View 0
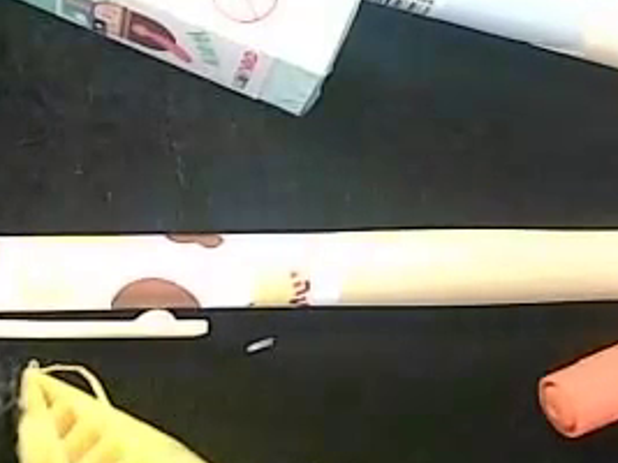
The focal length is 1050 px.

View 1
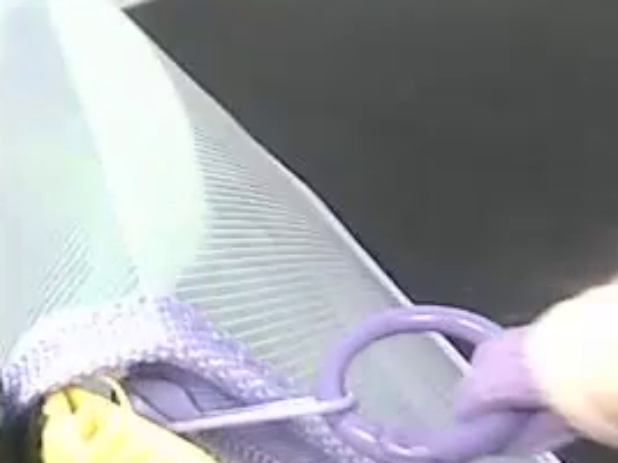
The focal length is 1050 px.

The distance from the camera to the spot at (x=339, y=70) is 44 centimetres.
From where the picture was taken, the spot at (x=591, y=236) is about 35 centimetres away.
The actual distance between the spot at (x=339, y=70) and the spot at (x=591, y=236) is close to 14 centimetres.
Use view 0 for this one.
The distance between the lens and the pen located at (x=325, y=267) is 16 centimetres.
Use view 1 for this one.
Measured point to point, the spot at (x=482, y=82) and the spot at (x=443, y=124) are 3 centimetres apart.
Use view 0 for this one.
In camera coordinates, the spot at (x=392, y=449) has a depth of 16 centimetres.
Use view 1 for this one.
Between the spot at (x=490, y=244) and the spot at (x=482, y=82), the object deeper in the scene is the spot at (x=482, y=82).
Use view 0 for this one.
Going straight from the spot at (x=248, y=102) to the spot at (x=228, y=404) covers 5 centimetres.
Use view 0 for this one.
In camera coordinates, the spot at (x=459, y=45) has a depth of 18 centimetres.
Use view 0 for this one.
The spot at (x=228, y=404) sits 16 centimetres from the camera.
